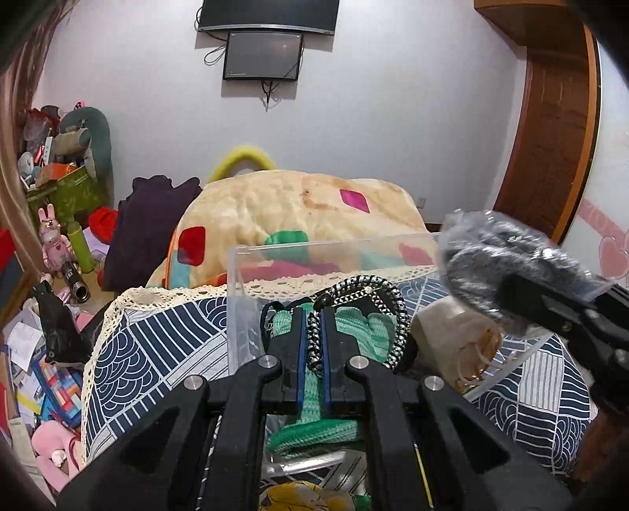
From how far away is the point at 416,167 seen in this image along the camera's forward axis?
1.552 m

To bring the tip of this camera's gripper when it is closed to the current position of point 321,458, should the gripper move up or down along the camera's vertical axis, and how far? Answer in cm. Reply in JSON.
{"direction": "down", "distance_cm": 4.4}

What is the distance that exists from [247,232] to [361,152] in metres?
1.170

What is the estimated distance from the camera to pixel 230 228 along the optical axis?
514 mm

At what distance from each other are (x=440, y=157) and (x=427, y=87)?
55.0cm

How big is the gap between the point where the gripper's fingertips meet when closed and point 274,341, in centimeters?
3.7

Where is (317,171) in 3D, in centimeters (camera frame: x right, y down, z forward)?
(1.0, -51.5, 145.2)

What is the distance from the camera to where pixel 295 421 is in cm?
7.2

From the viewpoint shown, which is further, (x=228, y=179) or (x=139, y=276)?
(x=228, y=179)

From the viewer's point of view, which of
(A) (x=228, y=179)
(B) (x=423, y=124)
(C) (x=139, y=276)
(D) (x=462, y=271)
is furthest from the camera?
(B) (x=423, y=124)

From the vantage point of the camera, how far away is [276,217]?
0.559 metres

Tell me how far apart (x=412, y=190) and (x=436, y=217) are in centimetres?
41.5

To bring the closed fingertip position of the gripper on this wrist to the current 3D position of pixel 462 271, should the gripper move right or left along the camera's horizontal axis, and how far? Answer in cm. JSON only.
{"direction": "right", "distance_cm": 6.7}

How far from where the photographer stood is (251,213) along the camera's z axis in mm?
562

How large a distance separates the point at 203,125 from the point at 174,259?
1.039 meters

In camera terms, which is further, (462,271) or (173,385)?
(173,385)

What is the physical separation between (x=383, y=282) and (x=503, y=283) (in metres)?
0.068

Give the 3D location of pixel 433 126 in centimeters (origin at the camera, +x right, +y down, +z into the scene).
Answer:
(82.3, -89.4, 137.6)

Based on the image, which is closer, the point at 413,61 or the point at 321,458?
the point at 321,458

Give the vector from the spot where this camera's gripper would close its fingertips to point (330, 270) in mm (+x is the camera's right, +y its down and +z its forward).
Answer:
(15, -19, 98)

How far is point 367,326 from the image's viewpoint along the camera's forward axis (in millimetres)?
127

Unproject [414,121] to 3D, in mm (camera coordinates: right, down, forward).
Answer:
(665, -886, 1340)

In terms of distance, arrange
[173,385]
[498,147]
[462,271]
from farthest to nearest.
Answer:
[498,147] → [173,385] → [462,271]

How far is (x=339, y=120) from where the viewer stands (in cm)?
128.0

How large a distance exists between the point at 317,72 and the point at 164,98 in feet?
2.906

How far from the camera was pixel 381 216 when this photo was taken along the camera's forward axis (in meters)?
0.677

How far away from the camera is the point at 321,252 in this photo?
21.2cm
